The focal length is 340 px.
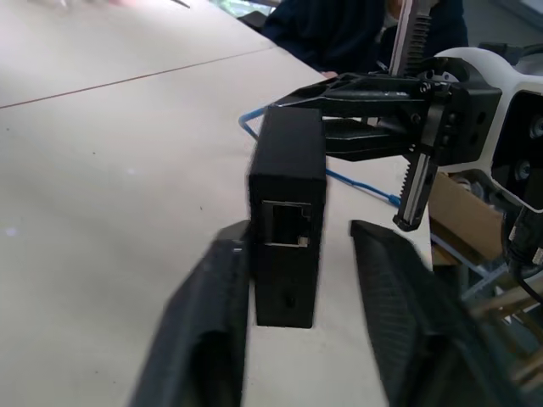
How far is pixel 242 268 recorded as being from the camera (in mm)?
77

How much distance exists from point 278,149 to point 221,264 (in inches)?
1.59

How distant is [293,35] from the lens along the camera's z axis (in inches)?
34.03

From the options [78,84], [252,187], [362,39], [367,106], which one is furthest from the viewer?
[362,39]

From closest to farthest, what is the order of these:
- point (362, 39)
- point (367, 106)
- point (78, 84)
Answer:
point (367, 106) → point (78, 84) → point (362, 39)

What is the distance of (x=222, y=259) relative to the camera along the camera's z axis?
0.254 feet

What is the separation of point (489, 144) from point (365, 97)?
0.230 feet

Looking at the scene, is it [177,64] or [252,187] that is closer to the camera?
[252,187]

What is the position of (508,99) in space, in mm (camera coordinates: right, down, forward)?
(105, -47, 147)

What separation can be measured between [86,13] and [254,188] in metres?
0.455

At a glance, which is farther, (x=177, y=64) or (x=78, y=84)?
(x=177, y=64)

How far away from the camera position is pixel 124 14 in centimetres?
45.2

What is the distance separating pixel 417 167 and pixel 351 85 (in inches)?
2.18

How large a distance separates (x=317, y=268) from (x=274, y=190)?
0.028 meters

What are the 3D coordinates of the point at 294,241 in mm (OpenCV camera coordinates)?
(6, 10, 94)

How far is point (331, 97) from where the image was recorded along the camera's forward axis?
0.128 m

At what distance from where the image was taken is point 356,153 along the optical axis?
0.482 ft

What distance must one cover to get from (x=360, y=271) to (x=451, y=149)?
9.3 cm

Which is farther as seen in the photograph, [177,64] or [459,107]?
[177,64]

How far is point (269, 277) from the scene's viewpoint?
10.1cm

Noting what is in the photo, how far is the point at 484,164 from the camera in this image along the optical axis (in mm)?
160

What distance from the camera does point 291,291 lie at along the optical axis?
10.3 centimetres

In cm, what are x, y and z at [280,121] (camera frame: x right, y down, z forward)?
(0.3, -2.7, 11.0)
